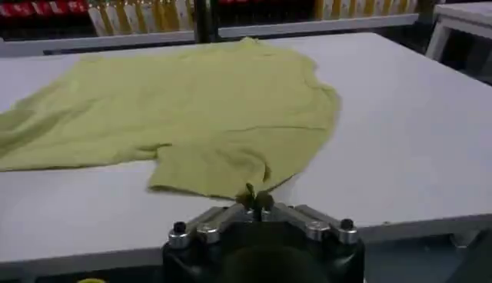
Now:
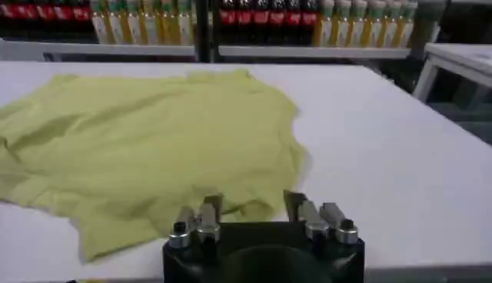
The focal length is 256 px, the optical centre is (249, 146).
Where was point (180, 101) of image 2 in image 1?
[185, 82]
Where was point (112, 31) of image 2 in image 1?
[109, 22]
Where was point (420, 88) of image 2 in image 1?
[433, 50]
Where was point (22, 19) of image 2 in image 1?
[19, 17]
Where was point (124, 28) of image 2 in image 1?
[120, 18]
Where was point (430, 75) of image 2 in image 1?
[441, 38]
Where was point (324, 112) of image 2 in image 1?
[334, 81]
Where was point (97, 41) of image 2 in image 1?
[95, 33]
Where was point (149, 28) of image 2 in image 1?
[146, 15]
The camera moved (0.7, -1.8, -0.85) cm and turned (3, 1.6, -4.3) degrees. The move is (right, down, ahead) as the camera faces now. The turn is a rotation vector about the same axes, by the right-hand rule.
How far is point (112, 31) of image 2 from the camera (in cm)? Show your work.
Same point in image 1: (109, 22)
Lens distortion: small
With the camera's turn undone = (109, 22) rotated by (-3, -1.6, 4.3) degrees = (112, 26)
Disparity in y = 26 - 31 = -5 px, too small to triangulate
Estimated depth ≈ 110.6 cm
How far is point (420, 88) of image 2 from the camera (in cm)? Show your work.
Same point in image 1: (433, 50)
Lens distortion: small
With the camera's turn undone = (433, 50) rotated by (-3, -1.6, 4.3) degrees = (425, 80)
Disparity in y = 80 - 88 = -8 px, too small to triangulate
Estimated depth ≈ 108.1 cm
